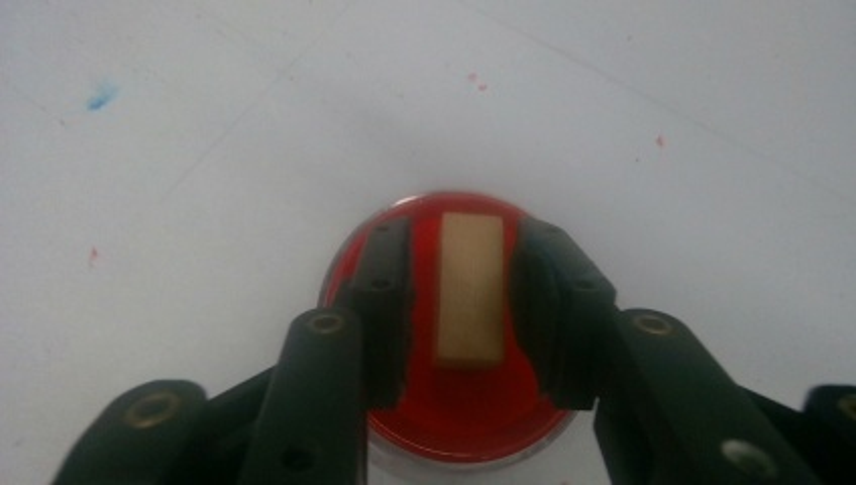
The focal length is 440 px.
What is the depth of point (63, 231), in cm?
14.0
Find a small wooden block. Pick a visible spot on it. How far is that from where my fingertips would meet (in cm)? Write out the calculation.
Where the fingertips would meet: at (462, 267), depth ~ 11.2 cm
Small wooden block: at (471, 289), depth ~ 9.3 cm
Forward = object depth - fingertip depth = 9.3 - 11.2 = -1.9 cm
Right of the fingertips ~ 0.1 cm
Down from the fingertips ~ 0.4 cm
Distance = sqrt(forward**2 + right**2 + down**2) = sqrt((-1.9)**2 + 0.1**2 + 0.4**2) = 1.9 cm
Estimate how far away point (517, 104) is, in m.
0.167
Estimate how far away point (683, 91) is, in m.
0.175
